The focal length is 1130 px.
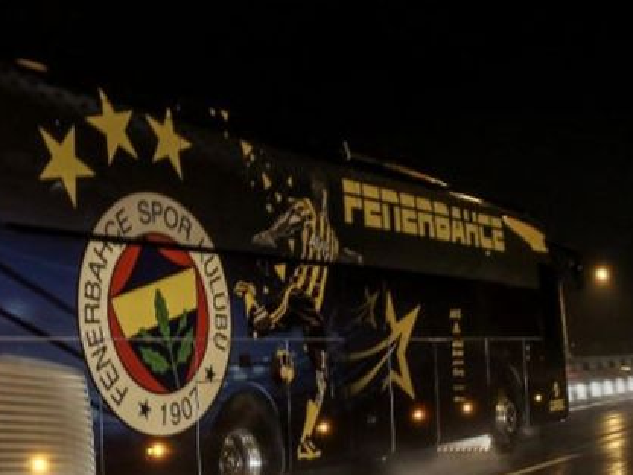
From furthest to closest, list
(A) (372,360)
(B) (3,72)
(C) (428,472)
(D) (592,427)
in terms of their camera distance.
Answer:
(D) (592,427)
(C) (428,472)
(A) (372,360)
(B) (3,72)

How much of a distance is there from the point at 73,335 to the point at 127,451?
100 centimetres

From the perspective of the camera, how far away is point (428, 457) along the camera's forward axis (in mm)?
16496

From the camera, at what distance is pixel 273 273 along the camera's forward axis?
10728 millimetres

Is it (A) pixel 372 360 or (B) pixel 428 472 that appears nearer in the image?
(A) pixel 372 360

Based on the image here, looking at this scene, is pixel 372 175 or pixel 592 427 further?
pixel 592 427

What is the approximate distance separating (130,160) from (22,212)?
1.31 metres

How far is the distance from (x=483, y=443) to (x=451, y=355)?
3772 mm

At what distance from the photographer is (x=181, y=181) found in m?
9.50

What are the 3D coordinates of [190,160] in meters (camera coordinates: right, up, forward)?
(-1.08, 0.66, 9.67)

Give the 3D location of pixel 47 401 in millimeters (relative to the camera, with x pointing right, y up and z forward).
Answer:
(-1866, -1136, 7873)

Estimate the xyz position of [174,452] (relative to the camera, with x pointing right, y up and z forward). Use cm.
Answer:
(-113, -172, 904)

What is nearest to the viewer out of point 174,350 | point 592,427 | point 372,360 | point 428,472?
point 174,350

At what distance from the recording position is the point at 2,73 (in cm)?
776

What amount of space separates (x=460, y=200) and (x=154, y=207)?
6.66 meters

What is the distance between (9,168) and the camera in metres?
7.70

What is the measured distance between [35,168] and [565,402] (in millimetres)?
12043

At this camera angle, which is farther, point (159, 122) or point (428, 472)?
point (428, 472)

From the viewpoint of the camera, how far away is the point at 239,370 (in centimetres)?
1003

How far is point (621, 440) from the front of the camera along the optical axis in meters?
17.6

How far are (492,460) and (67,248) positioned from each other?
8.97 metres

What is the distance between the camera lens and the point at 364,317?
40.2 ft

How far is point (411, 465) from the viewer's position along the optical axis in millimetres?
15668
